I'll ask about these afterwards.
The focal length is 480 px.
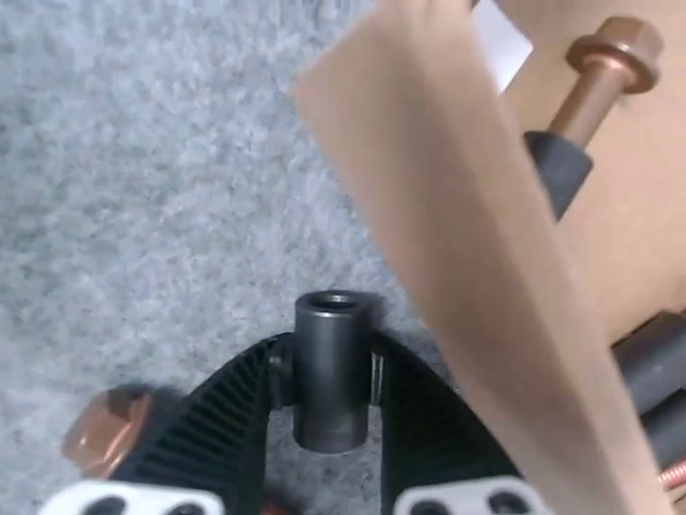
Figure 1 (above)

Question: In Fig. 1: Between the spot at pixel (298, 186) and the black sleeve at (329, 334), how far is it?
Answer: Roughly 0.035 meters.

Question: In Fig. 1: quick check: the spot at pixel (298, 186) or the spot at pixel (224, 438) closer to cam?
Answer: The spot at pixel (224, 438).

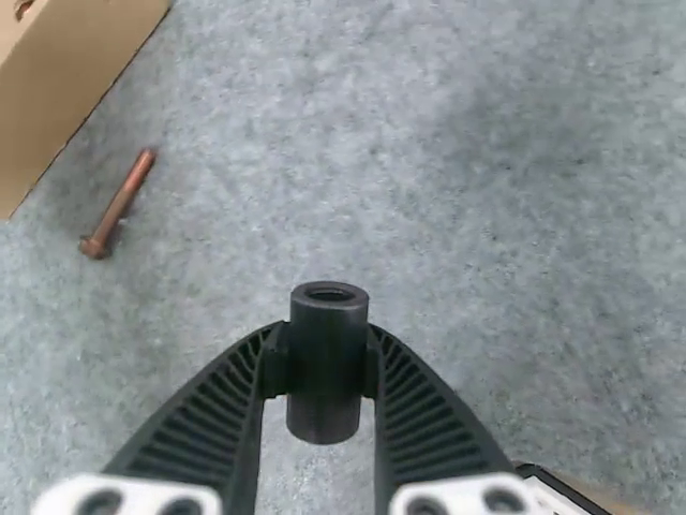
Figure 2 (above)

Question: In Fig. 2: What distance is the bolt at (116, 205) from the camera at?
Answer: Roughly 0.300 meters.

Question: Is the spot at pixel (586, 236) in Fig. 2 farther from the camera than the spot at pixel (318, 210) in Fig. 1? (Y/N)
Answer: Y.

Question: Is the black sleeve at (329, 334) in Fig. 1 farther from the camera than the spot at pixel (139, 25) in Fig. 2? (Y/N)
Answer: N.

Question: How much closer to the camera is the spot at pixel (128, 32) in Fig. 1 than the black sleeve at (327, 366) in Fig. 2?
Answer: 0.025 meters.

